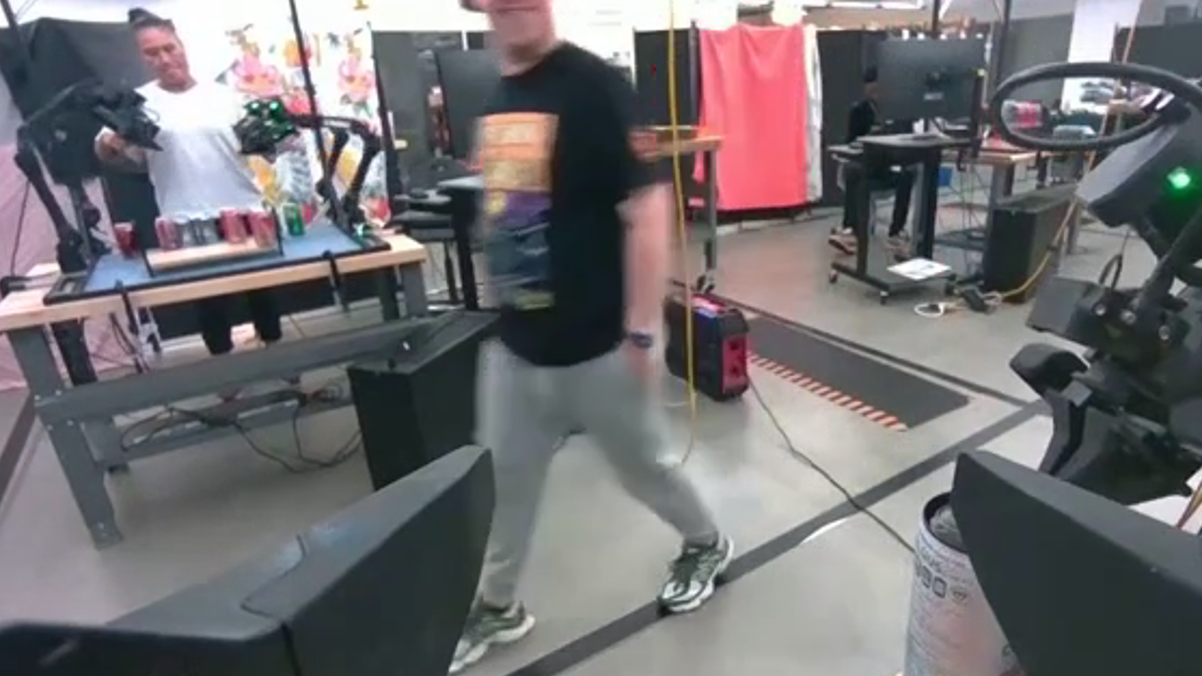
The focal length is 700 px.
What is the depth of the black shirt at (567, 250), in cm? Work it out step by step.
True size ≈ 58.6 cm
Endpoints: (561, 46), (571, 363)
Apparent size = √((571 - 561)² + (363 - 46)²) = 317 px
Distance = focal length · true size / apparent size = 700 · 58.6 / 317 = 129.4 cm
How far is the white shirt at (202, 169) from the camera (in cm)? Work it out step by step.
True size ≈ 44.2 cm
Endpoints: (187, 91), (211, 216)
Apparent size = √((211 - 187)² + (216 - 91)²) = 127 px
Distance = focal length · true size / apparent size = 700 · 44.2 / 127 = 243.6 cm
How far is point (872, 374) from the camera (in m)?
3.321
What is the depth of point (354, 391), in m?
2.213
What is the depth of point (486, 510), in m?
0.104
